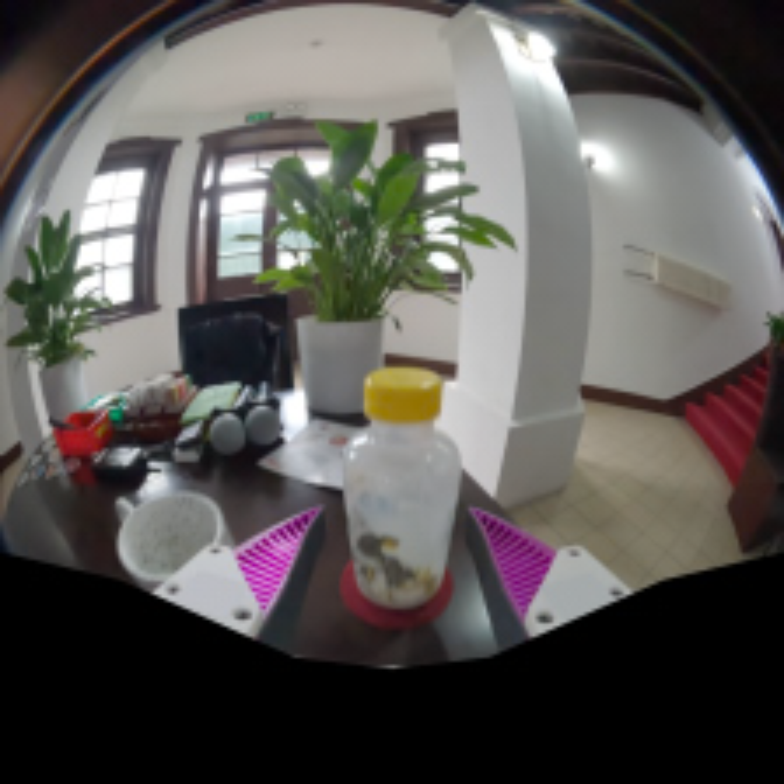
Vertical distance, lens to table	21.3cm.
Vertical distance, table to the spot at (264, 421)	5.0cm.
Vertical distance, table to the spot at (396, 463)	13.5cm.
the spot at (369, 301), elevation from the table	19.3cm.
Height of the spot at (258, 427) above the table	4.4cm.
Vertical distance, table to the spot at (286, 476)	0.0cm.
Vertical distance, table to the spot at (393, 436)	14.6cm.
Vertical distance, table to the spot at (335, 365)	9.3cm.
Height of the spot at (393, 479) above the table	12.8cm.
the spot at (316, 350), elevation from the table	11.8cm.
